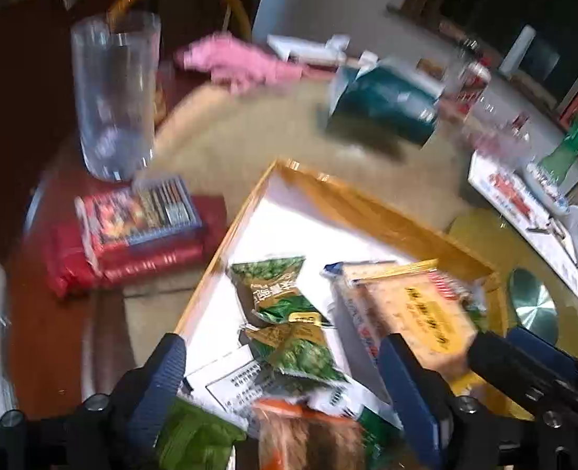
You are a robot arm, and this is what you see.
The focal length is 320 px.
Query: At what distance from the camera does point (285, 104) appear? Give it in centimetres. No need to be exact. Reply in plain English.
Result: Along the camera's viewing axis, point (285, 104) is 45 centimeters out.
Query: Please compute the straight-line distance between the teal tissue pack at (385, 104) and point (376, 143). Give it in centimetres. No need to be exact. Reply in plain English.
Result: distance from the teal tissue pack at (385, 104) to point (376, 143) is roughly 8 centimeters
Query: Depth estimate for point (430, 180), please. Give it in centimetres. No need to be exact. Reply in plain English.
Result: From the viewpoint of this photo, point (430, 180) is 44 centimeters away.
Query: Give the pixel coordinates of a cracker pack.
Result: (422, 314)
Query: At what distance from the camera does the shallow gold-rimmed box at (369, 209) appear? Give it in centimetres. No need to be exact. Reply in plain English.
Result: Relative to the camera, the shallow gold-rimmed box at (369, 209) sits at a depth of 25 centimeters.
